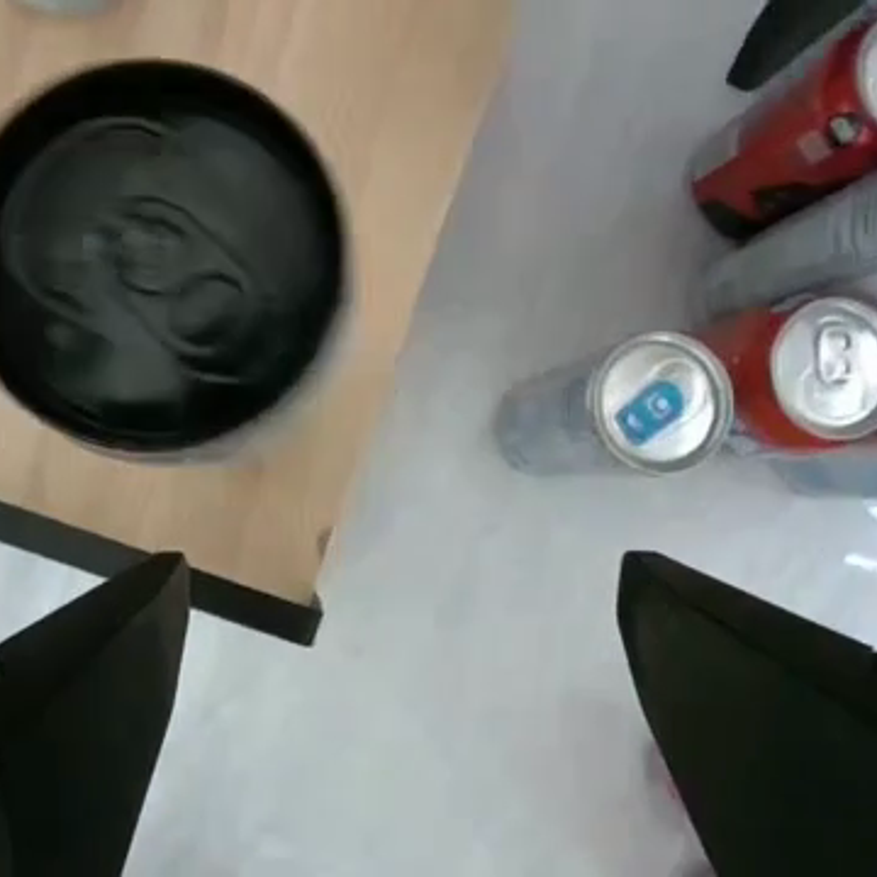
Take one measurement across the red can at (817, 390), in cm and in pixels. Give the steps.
Real size ≈ 5.4 cm
Endpoints: (790, 309), (835, 443)
Apparent size = sqrt((835 - 790)^2 + (443 - 309)^2) = 141 px
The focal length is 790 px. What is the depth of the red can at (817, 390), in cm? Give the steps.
Depth = focal length * real size / apparent size = 790 * 5.4 / 141 = 30.3 cm
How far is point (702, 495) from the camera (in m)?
0.421
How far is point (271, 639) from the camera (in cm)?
40.2
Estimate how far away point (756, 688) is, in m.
0.076
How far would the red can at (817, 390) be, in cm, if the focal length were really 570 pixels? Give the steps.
Depth = focal length * real size / apparent size = 570 * 5.4 / 141 = 21.8 cm
